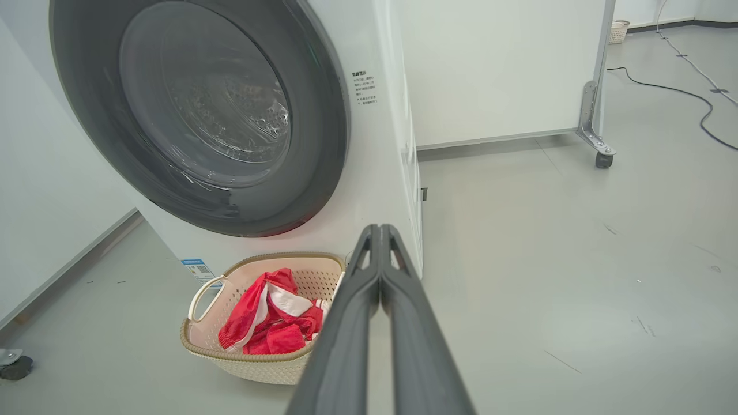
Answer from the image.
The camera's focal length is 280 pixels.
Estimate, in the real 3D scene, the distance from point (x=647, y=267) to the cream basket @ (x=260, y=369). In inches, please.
Estimated: 31.5 inches.
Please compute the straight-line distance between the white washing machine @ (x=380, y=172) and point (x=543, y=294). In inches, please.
Roughly 16.8 inches in a straight line.
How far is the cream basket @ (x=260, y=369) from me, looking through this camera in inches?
Its depth is about 19.4 inches.
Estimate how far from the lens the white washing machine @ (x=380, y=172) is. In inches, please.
Around 19.2 inches.
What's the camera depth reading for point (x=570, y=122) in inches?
About 37.6 inches.
